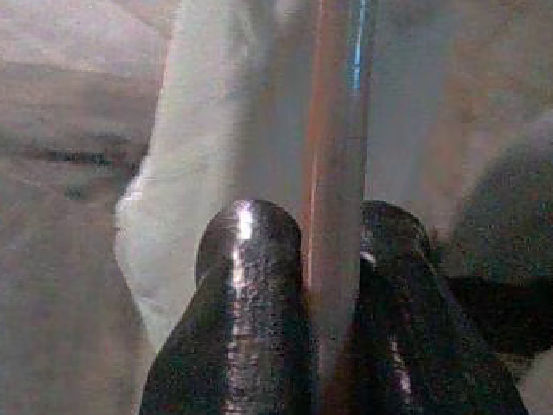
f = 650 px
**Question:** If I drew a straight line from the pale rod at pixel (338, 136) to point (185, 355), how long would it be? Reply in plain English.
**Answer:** 29 mm

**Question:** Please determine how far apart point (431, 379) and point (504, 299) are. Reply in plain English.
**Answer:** Looks like 366 mm.

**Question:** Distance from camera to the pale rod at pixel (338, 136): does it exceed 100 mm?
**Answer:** no

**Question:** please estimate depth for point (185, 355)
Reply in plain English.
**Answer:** About 64 mm from the camera.

